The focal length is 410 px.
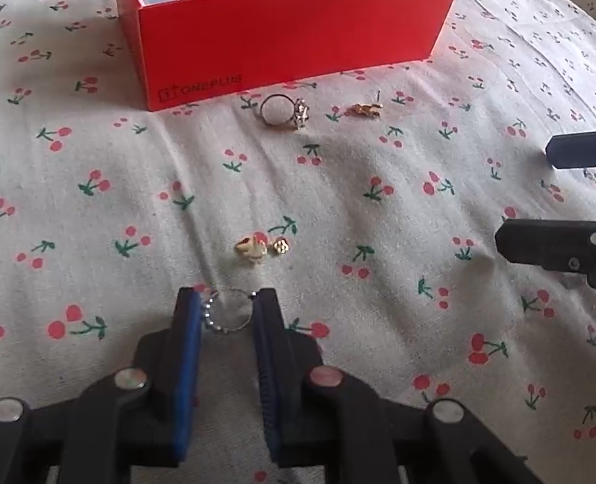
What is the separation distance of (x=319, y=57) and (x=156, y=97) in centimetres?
8.4

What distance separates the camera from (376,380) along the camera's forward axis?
0.401 ft

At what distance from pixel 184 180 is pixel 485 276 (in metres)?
0.125

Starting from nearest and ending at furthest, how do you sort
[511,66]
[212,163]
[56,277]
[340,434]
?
[340,434]
[56,277]
[212,163]
[511,66]

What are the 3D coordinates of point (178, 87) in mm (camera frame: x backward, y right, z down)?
(-164, -52, -69)

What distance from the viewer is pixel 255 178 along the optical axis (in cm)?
15.7

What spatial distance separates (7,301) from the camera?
0.356 ft

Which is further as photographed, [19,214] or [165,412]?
[19,214]

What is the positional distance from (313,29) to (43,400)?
0.185 m

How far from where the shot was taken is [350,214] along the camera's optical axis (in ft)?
0.514

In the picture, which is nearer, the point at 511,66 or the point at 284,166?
the point at 284,166

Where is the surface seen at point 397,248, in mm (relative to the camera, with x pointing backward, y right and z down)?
(-151, 38, 3)

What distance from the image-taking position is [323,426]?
0.072 m

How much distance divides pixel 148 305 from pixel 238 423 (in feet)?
0.154

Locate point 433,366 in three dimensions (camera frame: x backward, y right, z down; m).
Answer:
(-0.127, 0.047, 0.042)

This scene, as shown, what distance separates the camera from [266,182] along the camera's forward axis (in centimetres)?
15.7

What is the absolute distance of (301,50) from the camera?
0.589 feet

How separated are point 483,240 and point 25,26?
0.890ft

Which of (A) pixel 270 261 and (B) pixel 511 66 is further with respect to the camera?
(B) pixel 511 66

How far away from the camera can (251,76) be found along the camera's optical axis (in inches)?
7.08

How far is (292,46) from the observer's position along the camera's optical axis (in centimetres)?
17.4

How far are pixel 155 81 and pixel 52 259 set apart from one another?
0.087m

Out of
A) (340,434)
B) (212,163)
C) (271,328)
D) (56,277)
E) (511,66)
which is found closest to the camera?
(340,434)
